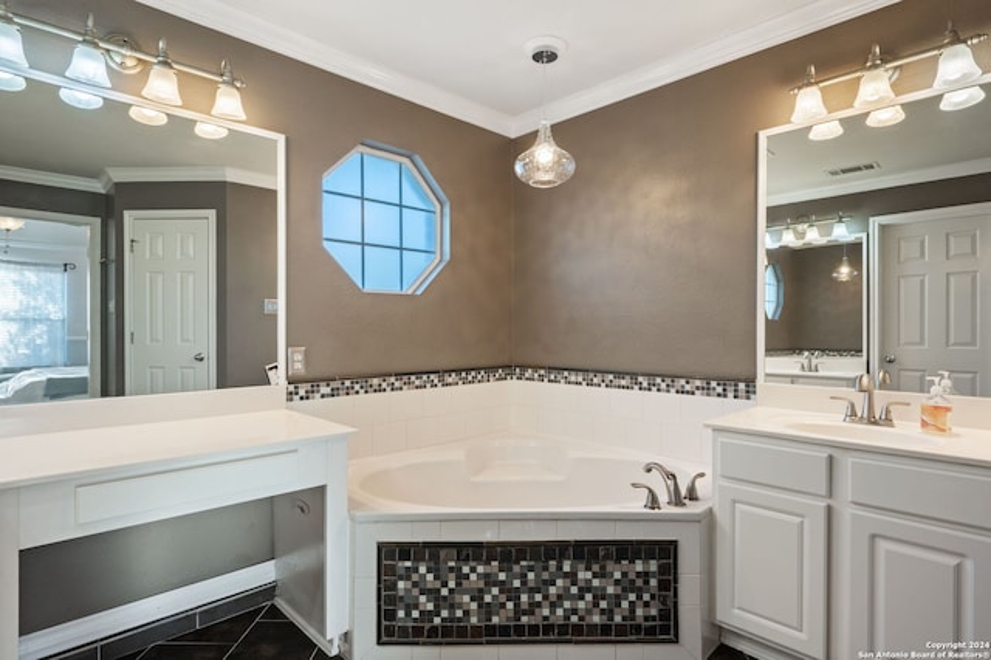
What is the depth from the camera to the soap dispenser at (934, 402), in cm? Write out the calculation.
Opposite edges: (939, 371), (936, 433)
True size across the view ≈ 21.8 cm
Size in pixels = √((939 − 936)² + (433 − 371)²) = 62 px
Focal length ≈ 530 px
Depth = focal length × true size ÷ size in pixels = 530 × 21.8 ÷ 62 = 186.4 cm
